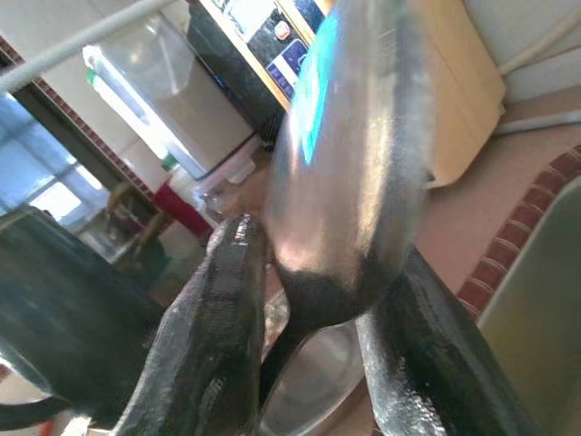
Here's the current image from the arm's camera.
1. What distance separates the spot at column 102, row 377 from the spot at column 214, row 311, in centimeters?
42.2 centimeters
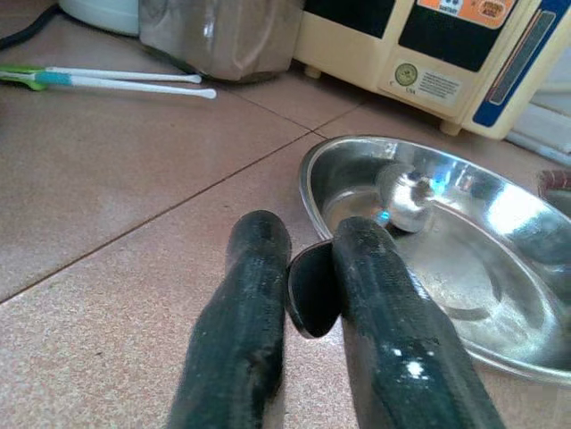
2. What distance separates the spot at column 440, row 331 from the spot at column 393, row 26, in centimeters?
30.9 centimeters
